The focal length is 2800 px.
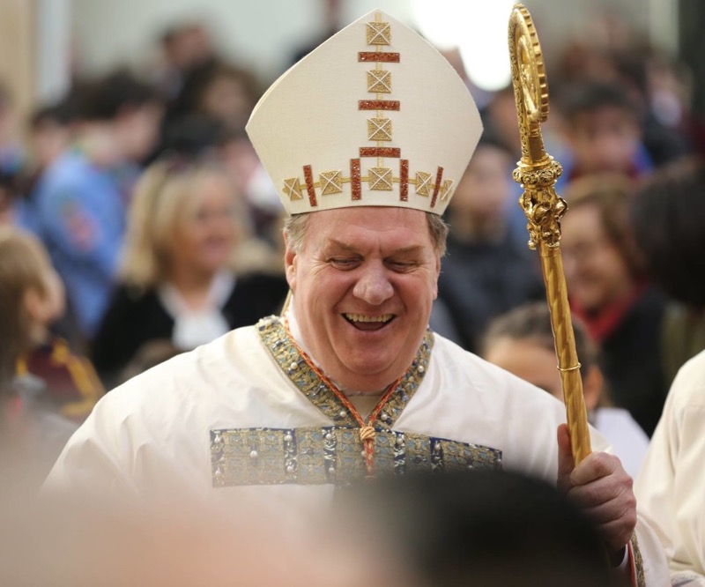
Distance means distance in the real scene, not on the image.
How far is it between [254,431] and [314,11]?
100ft

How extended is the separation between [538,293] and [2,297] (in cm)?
505

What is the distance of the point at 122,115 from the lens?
23.6 meters

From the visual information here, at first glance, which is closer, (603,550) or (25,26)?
(603,550)

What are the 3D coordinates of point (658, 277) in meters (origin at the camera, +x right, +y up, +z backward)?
(1.35, 0.07, -12.36)

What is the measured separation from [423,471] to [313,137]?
4769mm

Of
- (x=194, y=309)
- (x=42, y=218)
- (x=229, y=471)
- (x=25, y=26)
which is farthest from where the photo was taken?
(x=25, y=26)

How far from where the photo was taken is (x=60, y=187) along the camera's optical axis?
66.2ft

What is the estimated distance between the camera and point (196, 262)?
1540 cm

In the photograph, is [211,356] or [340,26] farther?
[340,26]

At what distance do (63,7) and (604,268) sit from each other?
57.8 ft

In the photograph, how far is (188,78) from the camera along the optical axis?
1002 inches

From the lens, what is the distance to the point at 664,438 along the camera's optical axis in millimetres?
7902

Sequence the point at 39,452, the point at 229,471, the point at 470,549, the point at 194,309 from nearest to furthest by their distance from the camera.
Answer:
the point at 470,549
the point at 39,452
the point at 229,471
the point at 194,309

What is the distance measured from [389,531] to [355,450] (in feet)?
15.4

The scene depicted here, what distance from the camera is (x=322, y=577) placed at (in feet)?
7.57

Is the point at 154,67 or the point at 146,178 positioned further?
the point at 154,67

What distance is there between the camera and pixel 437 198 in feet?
24.2

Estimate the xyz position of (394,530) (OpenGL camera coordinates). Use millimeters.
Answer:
(36, -203, -2406)

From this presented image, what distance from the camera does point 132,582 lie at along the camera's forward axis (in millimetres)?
2252

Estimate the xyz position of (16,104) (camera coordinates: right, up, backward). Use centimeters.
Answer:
(-319, 180, -2661)

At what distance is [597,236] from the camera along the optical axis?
45.3 feet

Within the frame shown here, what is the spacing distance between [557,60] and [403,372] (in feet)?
68.2
